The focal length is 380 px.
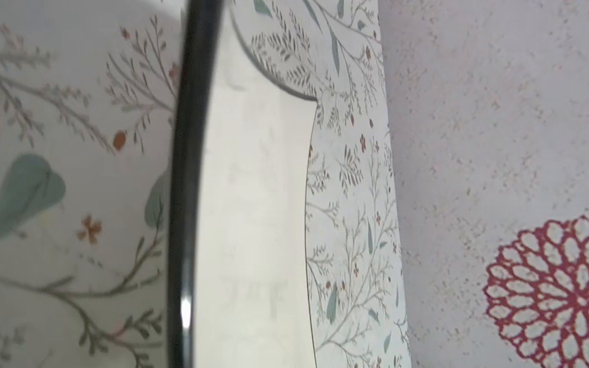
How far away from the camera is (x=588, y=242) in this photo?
1.586ft

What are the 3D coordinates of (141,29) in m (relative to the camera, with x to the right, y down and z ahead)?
(-0.070, -0.066, 0.165)

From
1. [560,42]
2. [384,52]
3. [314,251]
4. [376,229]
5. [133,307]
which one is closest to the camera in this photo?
[133,307]

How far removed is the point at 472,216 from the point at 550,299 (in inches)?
4.52

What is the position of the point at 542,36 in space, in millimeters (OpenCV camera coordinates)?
(259, -147, 499)

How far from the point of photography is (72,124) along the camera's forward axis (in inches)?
5.06

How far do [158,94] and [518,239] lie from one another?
0.476 m

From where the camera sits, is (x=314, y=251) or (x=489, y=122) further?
(x=489, y=122)

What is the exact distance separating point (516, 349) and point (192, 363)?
0.550m

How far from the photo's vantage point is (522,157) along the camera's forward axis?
1.665 ft

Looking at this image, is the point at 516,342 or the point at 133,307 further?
the point at 516,342

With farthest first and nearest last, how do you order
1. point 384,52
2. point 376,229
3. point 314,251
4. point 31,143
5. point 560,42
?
point 384,52 > point 560,42 > point 376,229 > point 314,251 > point 31,143

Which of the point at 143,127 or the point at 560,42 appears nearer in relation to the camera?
the point at 143,127

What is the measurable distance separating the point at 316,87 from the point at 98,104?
21.6cm

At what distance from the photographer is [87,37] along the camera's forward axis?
0.140 metres

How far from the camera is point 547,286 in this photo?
1.634 ft

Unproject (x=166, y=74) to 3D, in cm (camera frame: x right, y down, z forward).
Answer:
(-6.3, -4.9, 17.6)

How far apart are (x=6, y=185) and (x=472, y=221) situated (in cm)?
52.5

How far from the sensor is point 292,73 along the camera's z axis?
29.4 centimetres

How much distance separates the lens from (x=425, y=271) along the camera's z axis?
21.77 inches

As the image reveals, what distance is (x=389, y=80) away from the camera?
56.8 cm

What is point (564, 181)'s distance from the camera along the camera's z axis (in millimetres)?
492

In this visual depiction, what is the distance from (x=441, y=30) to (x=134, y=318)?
0.519 meters
